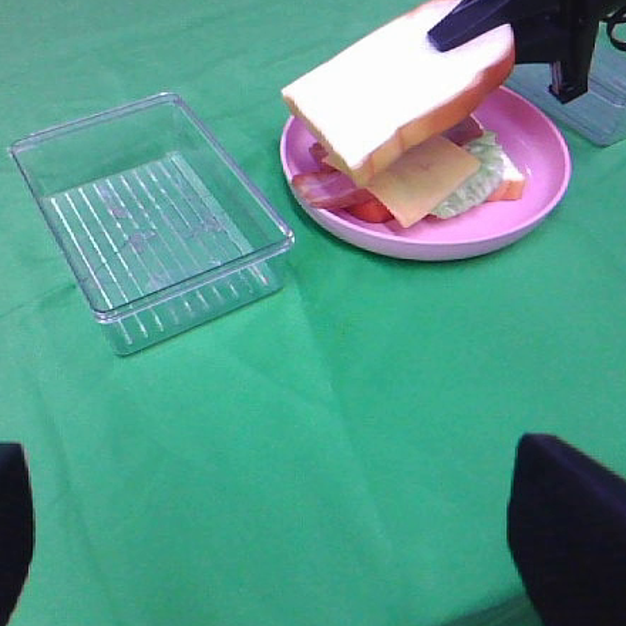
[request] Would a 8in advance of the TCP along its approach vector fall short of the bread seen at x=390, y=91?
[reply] Yep.
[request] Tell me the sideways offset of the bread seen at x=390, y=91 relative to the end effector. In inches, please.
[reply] Roughly 3.2in right.
